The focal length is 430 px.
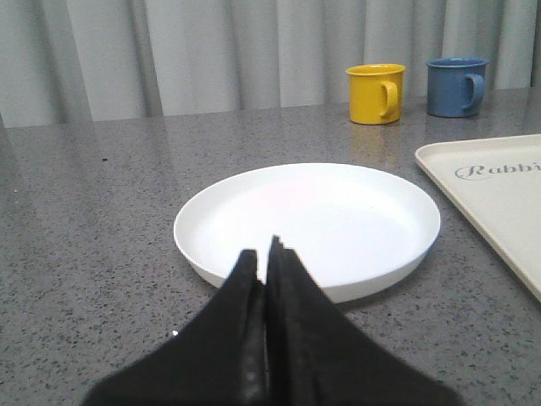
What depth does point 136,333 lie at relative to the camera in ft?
0.773

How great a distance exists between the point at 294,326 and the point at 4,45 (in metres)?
0.760

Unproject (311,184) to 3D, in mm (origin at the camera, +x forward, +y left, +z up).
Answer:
(384, -37, 17)

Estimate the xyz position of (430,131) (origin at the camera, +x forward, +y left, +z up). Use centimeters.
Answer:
(52.3, -19.5, 8.8)

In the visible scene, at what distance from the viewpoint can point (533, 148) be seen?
16.72 inches

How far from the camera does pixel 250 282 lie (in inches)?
3.98

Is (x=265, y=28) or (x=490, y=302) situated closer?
(x=490, y=302)

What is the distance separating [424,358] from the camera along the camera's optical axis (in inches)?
8.04

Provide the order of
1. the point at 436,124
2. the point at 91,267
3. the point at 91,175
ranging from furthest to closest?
the point at 436,124 > the point at 91,175 > the point at 91,267

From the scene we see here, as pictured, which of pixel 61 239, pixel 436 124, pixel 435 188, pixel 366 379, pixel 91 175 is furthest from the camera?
pixel 436 124

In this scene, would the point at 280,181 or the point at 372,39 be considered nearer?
the point at 280,181

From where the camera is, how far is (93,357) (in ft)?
0.731

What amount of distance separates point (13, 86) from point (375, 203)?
629 millimetres

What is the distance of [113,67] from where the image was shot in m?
0.677

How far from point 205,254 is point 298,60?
1.532 ft

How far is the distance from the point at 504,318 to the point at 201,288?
6.61 inches

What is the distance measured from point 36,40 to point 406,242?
25.81 inches

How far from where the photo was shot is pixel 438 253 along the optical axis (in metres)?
0.281

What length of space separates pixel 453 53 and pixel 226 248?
1.793 ft

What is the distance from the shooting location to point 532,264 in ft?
0.852

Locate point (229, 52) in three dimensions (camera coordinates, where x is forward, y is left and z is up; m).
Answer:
(0.673, 0.065, 0.239)

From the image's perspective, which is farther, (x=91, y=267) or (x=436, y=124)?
(x=436, y=124)

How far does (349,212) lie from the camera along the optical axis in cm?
34.1
